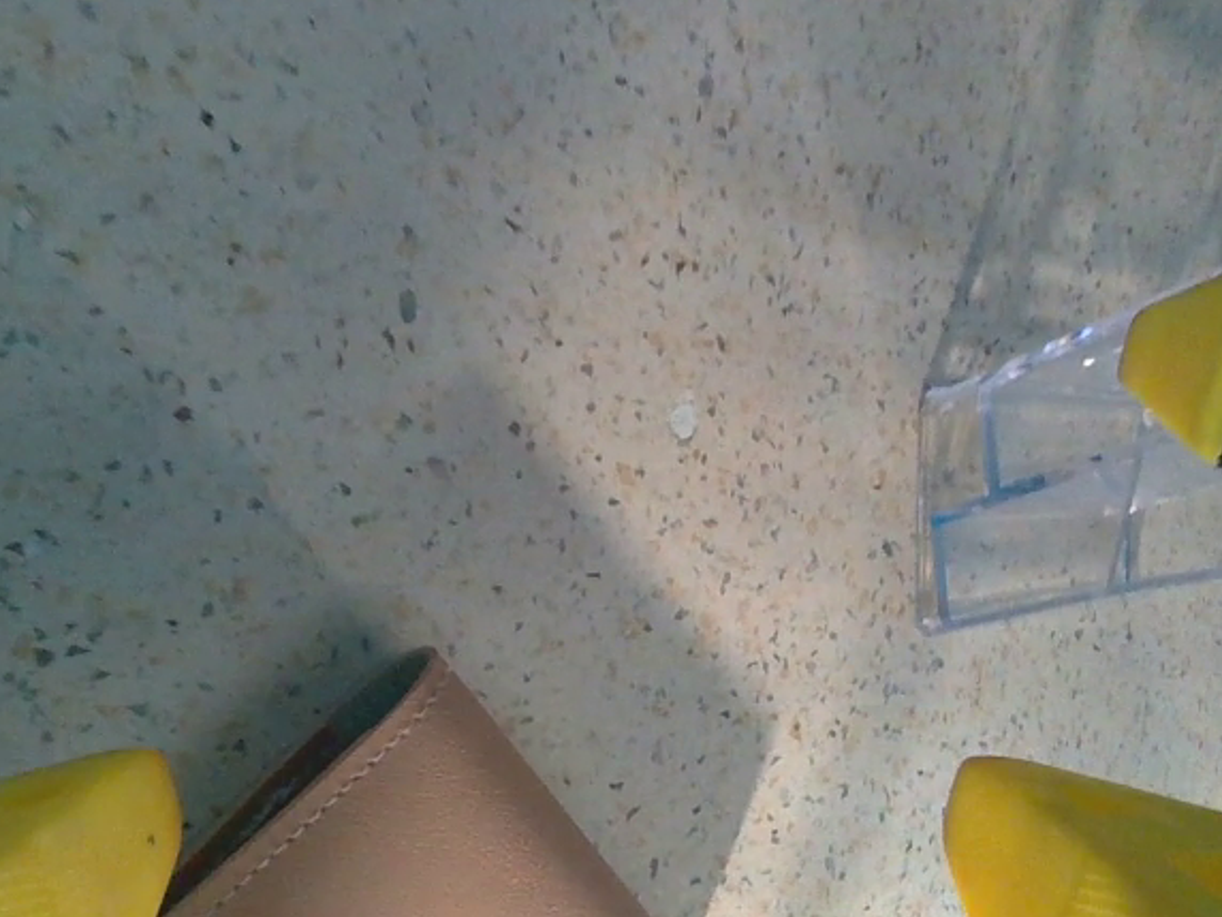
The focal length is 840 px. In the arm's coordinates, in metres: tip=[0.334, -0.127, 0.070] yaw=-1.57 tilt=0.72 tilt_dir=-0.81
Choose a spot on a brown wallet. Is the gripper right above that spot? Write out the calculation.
Brown wallet: at (426, 877)
Spot straight below the gripper: (418, 716)
Error right in the picture ≈ 0.002 m
Error up in the picture ≈ -0.025 m
Picture right, in the arm's axes = (cos(yaw), sin(yaw)) = (cos(-1.57), sin(-1.57)) = (0.001, -1.000)
Picture up, in the arm's axes = (-sin(yaw), cos(yaw)) = (1.000, 0.001)
Move = error right * picture right + error up * picture up = 0.002 * (0.001, -1.000) + (-0.025) * (1.000, 0.001) = (-0.025, -0.002) m
Target = tip + move = (0.334, -0.127) + (-0.025, -0.002) = (0.309, -0.129) m
Length of the move = sqrt((-0.025)^2 + (-0.002)^2) = 0.025 m
Lined up (within 0.02 m)? 0.025 >= 0.02, so no
